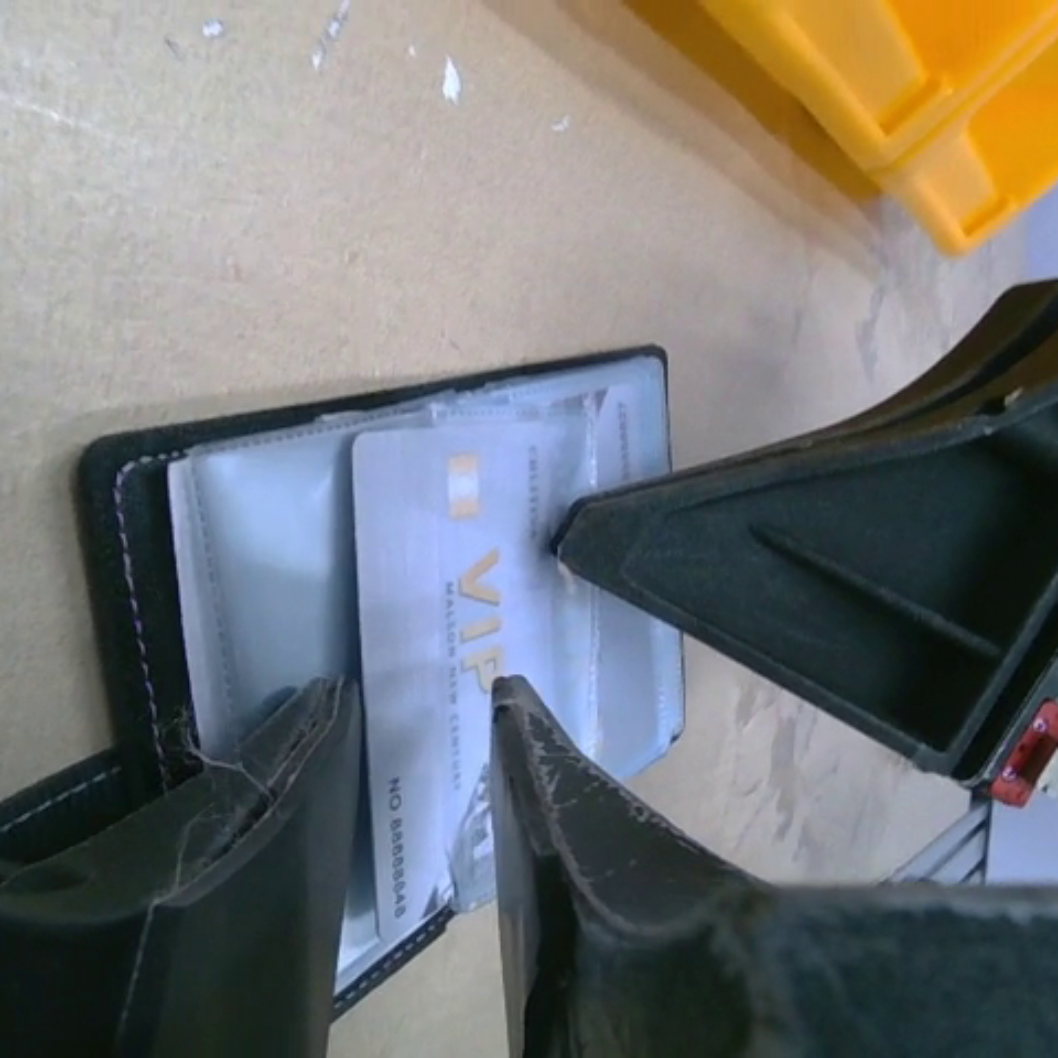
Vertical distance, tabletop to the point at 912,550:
71 millimetres
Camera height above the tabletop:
115 millimetres
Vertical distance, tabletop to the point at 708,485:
40 millimetres
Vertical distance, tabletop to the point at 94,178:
0 millimetres
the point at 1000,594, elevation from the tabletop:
86 millimetres
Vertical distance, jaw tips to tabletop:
20 millimetres
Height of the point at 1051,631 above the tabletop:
95 millimetres
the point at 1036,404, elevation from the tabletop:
90 millimetres
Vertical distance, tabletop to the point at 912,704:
73 millimetres
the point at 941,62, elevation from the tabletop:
48 millimetres
